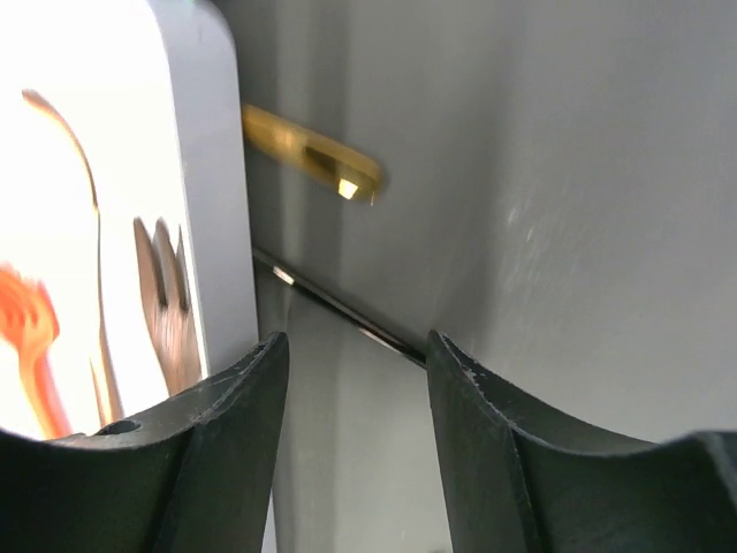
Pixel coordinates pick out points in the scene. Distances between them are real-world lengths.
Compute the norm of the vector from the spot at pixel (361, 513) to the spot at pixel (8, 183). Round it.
18 cm
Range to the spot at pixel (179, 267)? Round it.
14 cm
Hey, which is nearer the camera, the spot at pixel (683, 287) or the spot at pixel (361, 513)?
the spot at pixel (683, 287)
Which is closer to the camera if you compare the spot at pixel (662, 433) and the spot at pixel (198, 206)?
the spot at pixel (198, 206)
